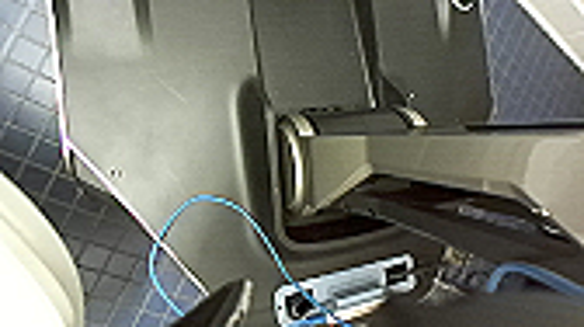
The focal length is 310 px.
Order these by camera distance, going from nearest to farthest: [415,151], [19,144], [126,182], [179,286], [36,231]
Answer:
[415,151]
[36,231]
[126,182]
[19,144]
[179,286]

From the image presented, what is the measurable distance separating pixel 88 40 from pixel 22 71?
35.3cm

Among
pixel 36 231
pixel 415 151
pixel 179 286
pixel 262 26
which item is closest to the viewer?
pixel 415 151

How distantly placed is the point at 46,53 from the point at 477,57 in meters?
0.788

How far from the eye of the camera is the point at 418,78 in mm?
494

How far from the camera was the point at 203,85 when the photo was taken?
1.276ft

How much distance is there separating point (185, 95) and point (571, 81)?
135.3cm

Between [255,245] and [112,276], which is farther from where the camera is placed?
[112,276]

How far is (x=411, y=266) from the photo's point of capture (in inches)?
18.88

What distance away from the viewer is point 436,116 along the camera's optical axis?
503 millimetres

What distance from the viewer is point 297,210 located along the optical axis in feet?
1.194

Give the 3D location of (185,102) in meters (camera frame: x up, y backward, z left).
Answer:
(0.085, -0.382, 0.125)

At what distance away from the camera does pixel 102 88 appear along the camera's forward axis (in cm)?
35.5

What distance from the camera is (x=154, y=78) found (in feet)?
1.222

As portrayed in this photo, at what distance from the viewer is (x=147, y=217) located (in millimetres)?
363

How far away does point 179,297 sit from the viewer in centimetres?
70.0

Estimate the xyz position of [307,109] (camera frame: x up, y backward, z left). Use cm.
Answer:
(9.2, -46.2, -3.0)

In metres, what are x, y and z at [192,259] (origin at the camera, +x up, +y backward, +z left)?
(-0.108, -0.379, 0.116)

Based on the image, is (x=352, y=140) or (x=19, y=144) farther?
(x=19, y=144)

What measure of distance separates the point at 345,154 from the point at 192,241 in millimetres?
225

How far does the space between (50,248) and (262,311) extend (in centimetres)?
25.3

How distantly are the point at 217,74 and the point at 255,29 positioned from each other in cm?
10.6

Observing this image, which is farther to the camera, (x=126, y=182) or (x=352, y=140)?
(x=126, y=182)
